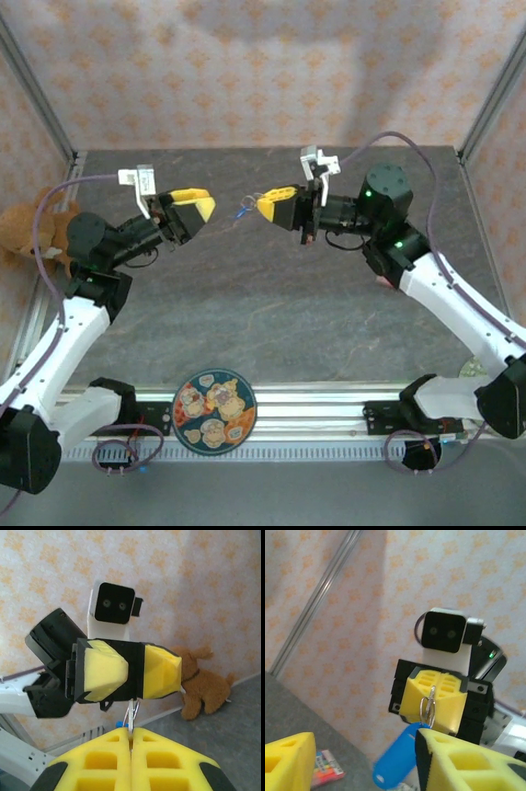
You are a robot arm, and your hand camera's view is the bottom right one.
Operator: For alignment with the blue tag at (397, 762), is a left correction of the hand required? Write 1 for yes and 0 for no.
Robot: 0
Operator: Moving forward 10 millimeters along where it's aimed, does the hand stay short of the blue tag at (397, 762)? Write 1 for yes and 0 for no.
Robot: 1
